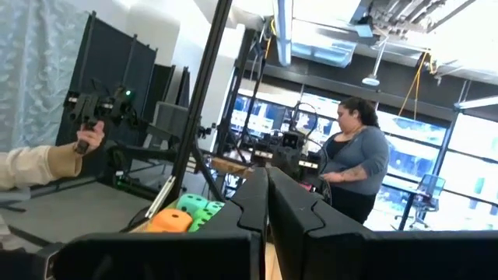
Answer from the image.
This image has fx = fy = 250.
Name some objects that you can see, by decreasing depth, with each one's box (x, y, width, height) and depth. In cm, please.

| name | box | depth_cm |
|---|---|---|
| black folding screen | [175, 67, 15, 40] | 467.0 |
| black office chair | [409, 174, 37, 55] | 432.7 |
| black folding screen | [139, 65, 36, 80] | 430.0 |
| black folding screen | [56, 13, 100, 163] | 308.3 |
| white curtain | [0, 0, 88, 152] | 220.4 |
| green die | [177, 194, 32, 22] | 73.5 |
| green die | [192, 208, 23, 14] | 66.4 |

